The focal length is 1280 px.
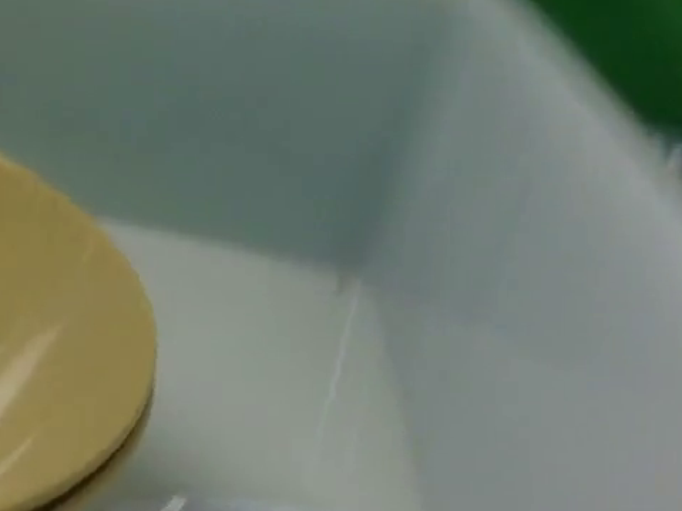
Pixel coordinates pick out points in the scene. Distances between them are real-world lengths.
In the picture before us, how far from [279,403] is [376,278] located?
11.3cm

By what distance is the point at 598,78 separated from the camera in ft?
2.062

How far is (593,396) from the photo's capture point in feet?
1.188

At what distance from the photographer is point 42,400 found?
1.022ft

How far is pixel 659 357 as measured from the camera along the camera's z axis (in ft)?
1.098

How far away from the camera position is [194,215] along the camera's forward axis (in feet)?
1.957

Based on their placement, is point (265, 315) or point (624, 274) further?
point (265, 315)

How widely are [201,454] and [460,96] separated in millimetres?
199

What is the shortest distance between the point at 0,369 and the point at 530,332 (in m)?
0.171

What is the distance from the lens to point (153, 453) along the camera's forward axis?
447 mm

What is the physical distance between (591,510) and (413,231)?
0.771 feet

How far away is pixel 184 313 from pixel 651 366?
0.253 m

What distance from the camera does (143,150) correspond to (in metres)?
0.581

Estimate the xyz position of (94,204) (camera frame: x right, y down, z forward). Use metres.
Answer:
(-0.114, -0.024, 0.589)

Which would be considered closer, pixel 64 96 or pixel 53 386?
pixel 53 386

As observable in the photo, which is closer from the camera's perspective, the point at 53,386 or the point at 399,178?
the point at 53,386

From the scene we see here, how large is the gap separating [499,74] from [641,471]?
0.748 ft

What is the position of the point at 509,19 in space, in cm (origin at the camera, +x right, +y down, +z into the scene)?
(6.7, -9.6, 53.0)

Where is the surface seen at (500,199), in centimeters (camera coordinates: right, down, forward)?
(5.8, -2.0, 47.4)

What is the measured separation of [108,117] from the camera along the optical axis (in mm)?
573

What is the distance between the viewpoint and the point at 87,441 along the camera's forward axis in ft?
0.903
